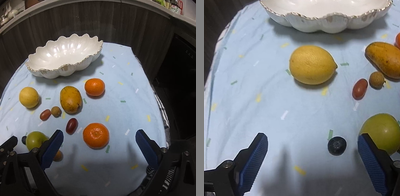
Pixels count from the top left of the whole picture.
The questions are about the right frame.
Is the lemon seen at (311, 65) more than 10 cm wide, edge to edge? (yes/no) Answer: no
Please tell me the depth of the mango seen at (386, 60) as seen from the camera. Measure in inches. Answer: roughly 7.2 in
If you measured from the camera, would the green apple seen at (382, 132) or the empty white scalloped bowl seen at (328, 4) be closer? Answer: the green apple
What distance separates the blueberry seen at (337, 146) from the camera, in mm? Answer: roughly 156 mm
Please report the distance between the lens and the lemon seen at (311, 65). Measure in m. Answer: roughly 0.174 m
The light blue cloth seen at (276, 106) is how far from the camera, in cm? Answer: roughly 20.0 cm
